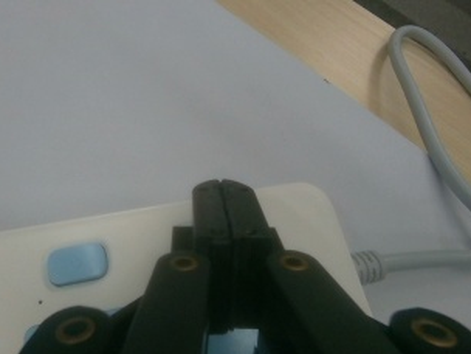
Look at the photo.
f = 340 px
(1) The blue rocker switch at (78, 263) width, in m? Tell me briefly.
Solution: Somewhere near 0.012 m.
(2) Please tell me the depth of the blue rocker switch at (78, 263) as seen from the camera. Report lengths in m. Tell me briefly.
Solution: The camera is 0.106 m from the blue rocker switch at (78, 263).
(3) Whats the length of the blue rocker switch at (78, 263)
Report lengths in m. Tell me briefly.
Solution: Roughly 0.018 m at its longest.
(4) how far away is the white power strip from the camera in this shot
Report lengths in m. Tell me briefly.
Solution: That's 0.102 m.
